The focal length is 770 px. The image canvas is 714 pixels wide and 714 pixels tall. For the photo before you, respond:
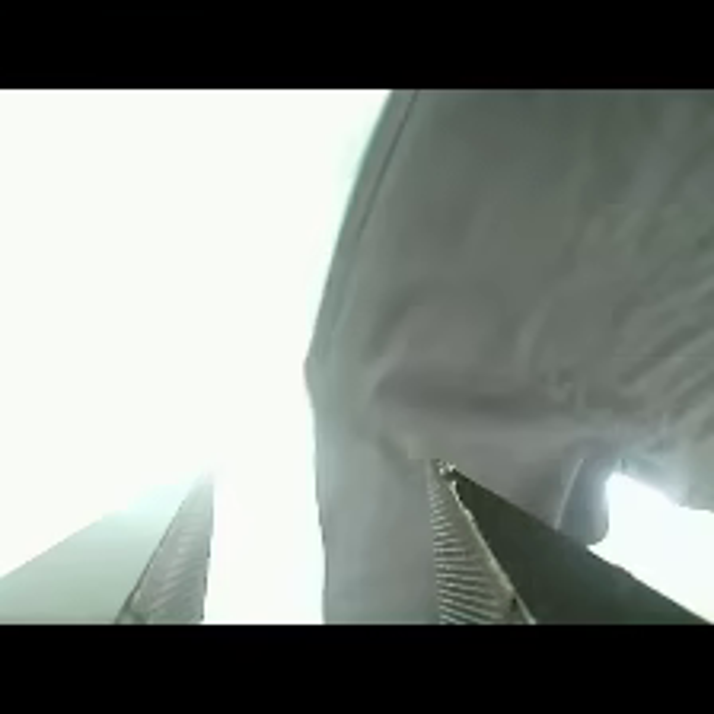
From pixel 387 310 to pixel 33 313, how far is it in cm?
11.7

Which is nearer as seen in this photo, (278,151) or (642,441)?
(278,151)

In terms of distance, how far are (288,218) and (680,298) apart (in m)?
0.213

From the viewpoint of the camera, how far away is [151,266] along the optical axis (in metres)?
0.215

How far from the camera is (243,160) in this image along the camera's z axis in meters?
0.210

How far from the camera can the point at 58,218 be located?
0.195 metres

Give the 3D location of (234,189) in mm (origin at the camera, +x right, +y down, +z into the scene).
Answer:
(-27, -50, 214)

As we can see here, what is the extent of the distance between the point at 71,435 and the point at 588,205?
19.9 cm

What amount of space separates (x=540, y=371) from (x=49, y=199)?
217 mm

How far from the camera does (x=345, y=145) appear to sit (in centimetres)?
22.2

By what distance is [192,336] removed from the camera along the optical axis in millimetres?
235

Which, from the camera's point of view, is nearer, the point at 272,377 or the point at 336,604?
the point at 272,377

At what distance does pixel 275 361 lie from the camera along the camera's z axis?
0.258 meters

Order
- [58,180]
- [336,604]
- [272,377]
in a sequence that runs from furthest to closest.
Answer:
[336,604] > [272,377] > [58,180]

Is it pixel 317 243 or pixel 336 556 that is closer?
pixel 317 243

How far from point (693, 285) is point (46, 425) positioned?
0.929 ft

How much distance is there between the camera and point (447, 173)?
24.5 centimetres

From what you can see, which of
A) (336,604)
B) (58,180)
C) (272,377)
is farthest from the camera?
(336,604)

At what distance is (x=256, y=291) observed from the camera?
237 mm

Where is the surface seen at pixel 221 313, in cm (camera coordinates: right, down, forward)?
(-3.4, -1.7, 23.6)

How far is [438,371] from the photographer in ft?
0.975

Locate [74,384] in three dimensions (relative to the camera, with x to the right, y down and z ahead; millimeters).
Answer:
(-76, 4, 225)

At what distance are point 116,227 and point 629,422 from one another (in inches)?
11.30
